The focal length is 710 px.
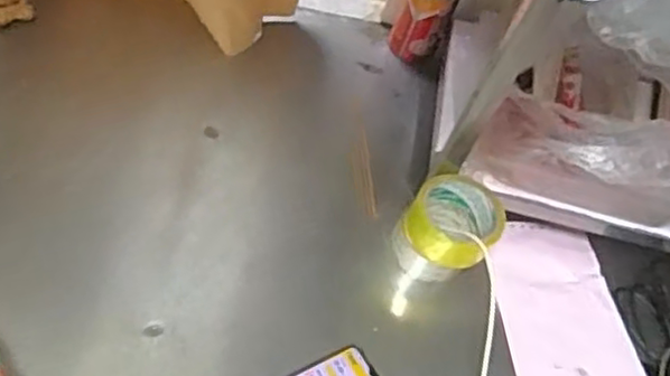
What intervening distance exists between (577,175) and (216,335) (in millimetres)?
426

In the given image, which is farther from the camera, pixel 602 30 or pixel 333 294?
pixel 333 294

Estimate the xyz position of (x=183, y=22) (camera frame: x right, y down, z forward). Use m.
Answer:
(-0.225, -0.246, 1.023)

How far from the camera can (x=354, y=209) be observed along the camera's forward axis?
89.6cm

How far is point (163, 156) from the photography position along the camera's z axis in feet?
2.852

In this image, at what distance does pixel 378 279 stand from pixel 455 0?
0.387 meters

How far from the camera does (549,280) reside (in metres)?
0.893

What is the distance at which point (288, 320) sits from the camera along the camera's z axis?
795mm

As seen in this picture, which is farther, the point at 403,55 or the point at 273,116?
the point at 403,55

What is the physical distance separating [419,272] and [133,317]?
1.081 feet

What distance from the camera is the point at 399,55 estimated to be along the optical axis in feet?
3.476

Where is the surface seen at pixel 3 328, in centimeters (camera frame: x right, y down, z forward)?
(-35.1, 15.0, 70.8)

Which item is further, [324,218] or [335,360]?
[324,218]

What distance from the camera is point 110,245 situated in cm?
78.6

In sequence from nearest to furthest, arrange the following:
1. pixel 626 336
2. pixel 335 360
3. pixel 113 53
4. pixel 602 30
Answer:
pixel 602 30, pixel 335 360, pixel 626 336, pixel 113 53

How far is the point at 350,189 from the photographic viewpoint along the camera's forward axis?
91.2cm

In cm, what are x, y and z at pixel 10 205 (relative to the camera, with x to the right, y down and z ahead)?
(-38.7, 2.1, 79.6)

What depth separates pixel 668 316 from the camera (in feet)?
2.932

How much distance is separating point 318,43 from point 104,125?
1.130 feet

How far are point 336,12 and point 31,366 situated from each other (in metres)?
0.691

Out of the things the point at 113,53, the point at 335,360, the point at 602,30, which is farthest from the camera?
the point at 113,53

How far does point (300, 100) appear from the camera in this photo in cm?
97.7

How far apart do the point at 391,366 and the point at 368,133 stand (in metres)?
0.318
